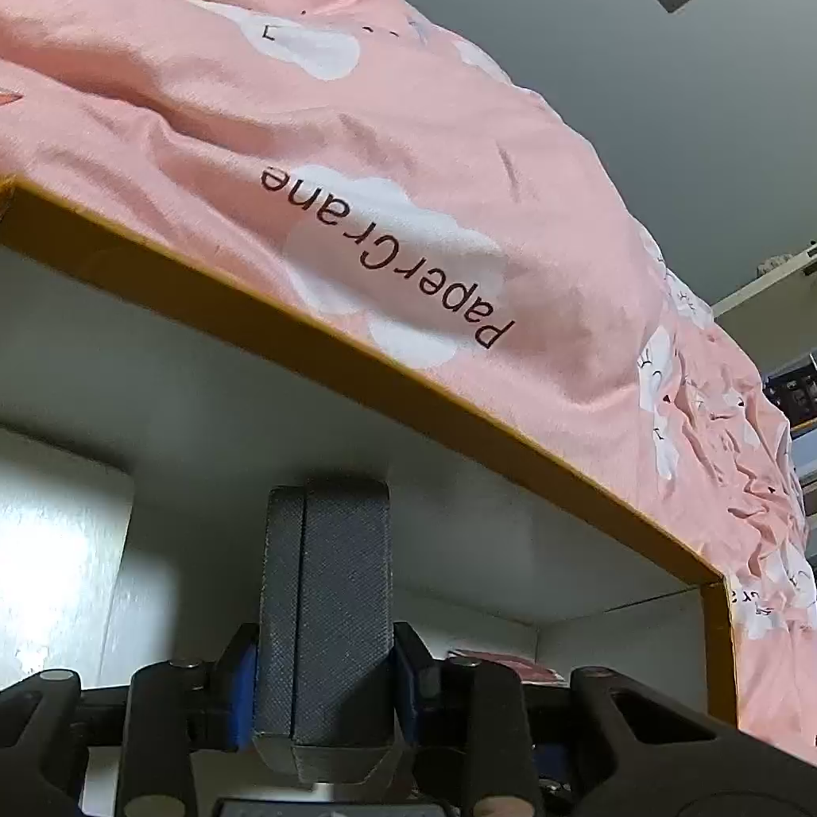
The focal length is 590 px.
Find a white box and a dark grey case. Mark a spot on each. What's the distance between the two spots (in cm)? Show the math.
White box: pixel (10, 571), depth ≈ 13.6 cm
Dark grey case: pixel (329, 602), depth ≈ 13.9 cm
Difference in the image plane ≈ 8.3 cm
Depth difference = 13.9 - 13.6 = 0.3 cm
Distance = √(difference in the image plane² + depth difference²) = √(8.3² + 0.3²) = 8.3 cm
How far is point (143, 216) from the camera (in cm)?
22.0
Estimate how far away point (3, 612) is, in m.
0.132
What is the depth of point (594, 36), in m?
1.120
